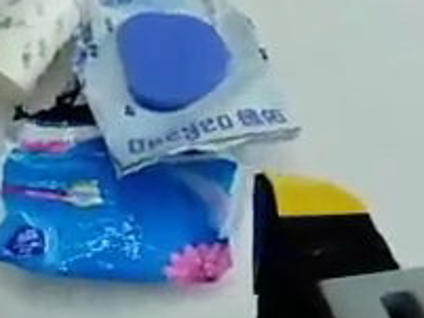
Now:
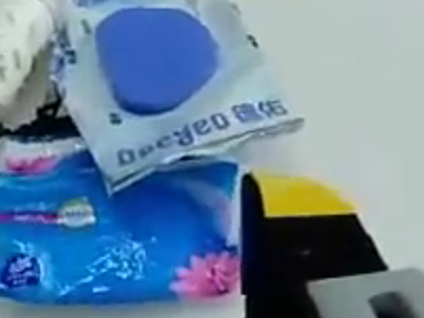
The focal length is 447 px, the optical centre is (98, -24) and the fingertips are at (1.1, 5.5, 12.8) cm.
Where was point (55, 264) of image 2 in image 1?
[60, 238]
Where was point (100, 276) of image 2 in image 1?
[98, 253]
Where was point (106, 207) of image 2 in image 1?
[113, 189]
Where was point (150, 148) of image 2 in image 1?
[159, 140]
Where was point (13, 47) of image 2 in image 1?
[40, 37]
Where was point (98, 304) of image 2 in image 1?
[97, 279]
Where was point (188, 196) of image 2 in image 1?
[186, 189]
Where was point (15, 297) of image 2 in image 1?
[20, 265]
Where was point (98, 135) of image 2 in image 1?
[111, 125]
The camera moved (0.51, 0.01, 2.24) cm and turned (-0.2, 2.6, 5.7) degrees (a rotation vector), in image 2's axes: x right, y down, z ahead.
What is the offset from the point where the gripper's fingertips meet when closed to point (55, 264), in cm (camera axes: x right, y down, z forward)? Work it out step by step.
In image 1: (60, 238)
Lens distortion: too large to triangulate
Depth ≈ 17.9 cm
Right of the camera ≈ -2.0 cm
Down from the camera ≈ 13.7 cm
Offset = (right, down, depth) − fingertips = (-2.0, 13.7, 17.9) − (1.1, 5.5, 12.8) = (-3.1, 8.2, 5.1) cm
Between the fingers? no
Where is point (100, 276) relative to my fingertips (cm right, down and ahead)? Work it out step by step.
In image 1: (98, 253)
Lens distortion: too large to triangulate
Depth ≈ 17.4 cm
Right of the camera ≈ 0.1 cm
Down from the camera ≈ 14.1 cm
Offset = (right, down, depth) − fingertips = (0.1, 14.1, 17.4) − (1.1, 5.5, 12.8) = (-1.0, 8.6, 4.6) cm
Between the fingers? no
